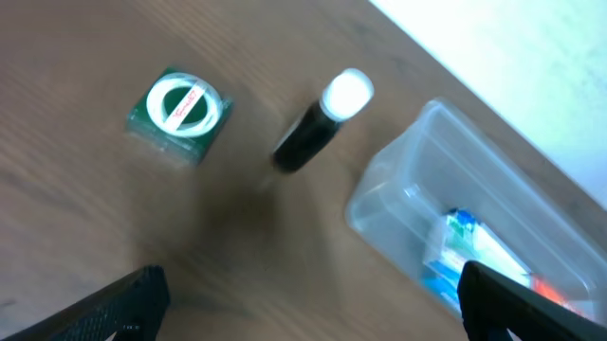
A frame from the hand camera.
Q: What distance lies between the dark bottle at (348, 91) and the tips of the gripper? Measure in cm. Leave out the unit.
A: 16.9
Q: How far would the fingers have to move in a straight line to touch the small green box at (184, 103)? Measure in cm. Leave out the unit.
A: 21.3
Q: Quick one: lateral offset from the jaws to the container at (439, 171)? Measure in cm. Leave out the unit. Positive means right.
A: +15.6
Q: If we only count the gripper's forward direction, how far is the container at (439, 171) from the fingertips? Measure in cm. Leave out the unit.
A: 25.3
